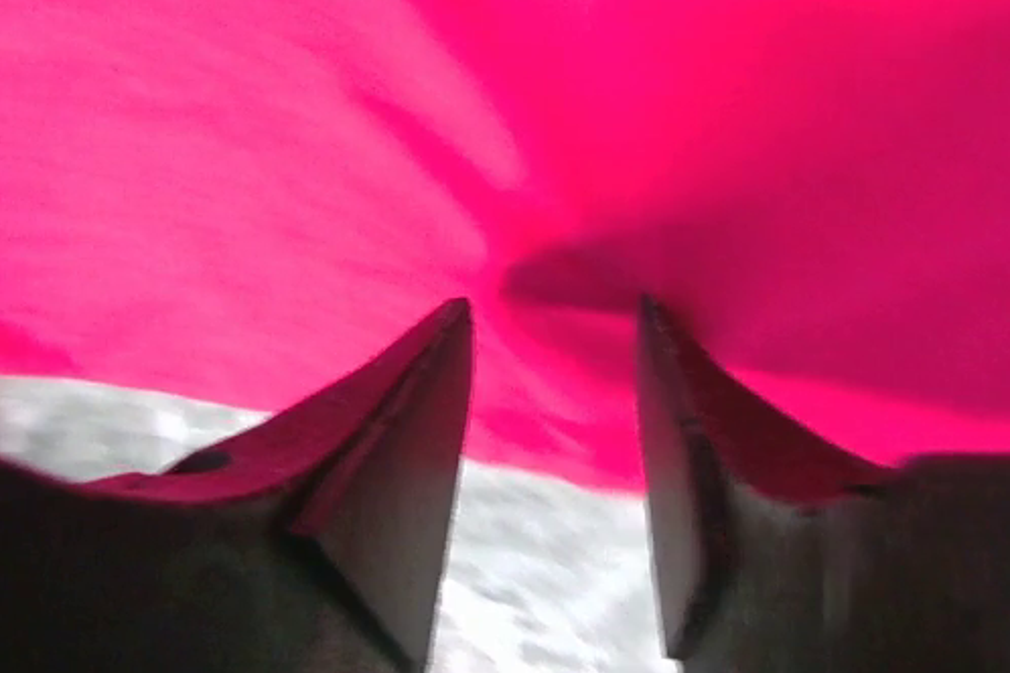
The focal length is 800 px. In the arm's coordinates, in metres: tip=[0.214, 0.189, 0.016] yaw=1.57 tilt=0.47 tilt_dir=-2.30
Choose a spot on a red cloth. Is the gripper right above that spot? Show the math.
Red cloth: at (317, 37)
Spot straight below the gripper: (567, 296)
Gap right in the image: about -0.047 m
Gap up in the image: about 0.047 m
Image right, in the arm's axes = (cos(yaw), sin(yaw)) = (cos(1.57), sin(1.57)) = (0.001, 1.000)
Image up, in the arm's axes = (-sin(yaw), cos(yaw)) = (-1.000, 0.001)
Move = gap right * image right + gap up * image up = -0.047 * (0.001, 1.000) + 0.047 * (-1.000, 0.001) = (-0.047, -0.047) m
Goal = tip + move = (0.214, 0.189) + (-0.047, -0.047) = (0.167, 0.142) m
Distance to move = sqrt((-0.047)^2 + (-0.047)^2) = 0.066 m
Lined up (within 0.02 m)? 0.066 >= 0.02, so no
